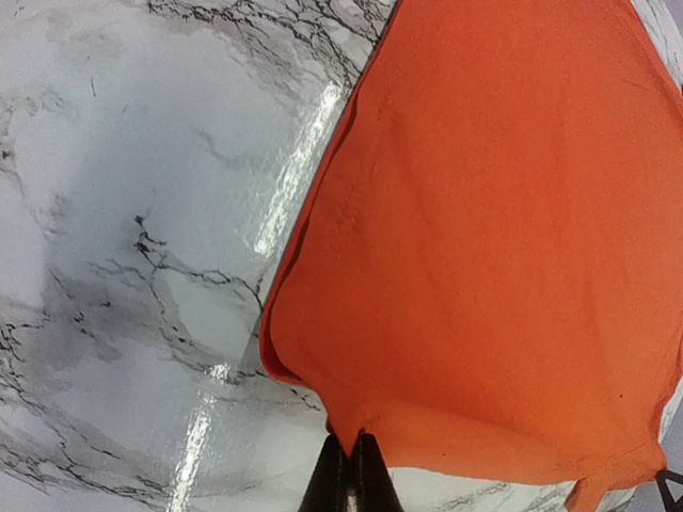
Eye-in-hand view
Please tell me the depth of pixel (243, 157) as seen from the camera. 12.7 cm
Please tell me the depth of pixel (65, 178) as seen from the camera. 10.2 cm
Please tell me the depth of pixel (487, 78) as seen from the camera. 15.8 cm
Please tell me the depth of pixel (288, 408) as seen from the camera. 15.1 cm
